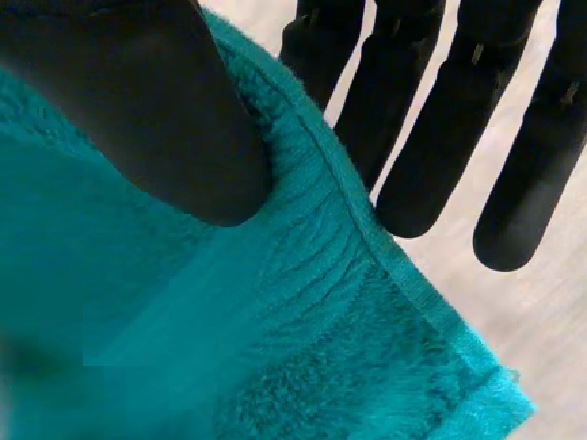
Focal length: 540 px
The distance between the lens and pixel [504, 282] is 0.562 m.
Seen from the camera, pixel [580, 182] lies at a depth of 0.533 m.
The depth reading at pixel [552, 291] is 0.545 m.
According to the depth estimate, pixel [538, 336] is 0.550 m from the camera.
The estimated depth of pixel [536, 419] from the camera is 0.552 m.
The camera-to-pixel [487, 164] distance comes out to 0.567 m.
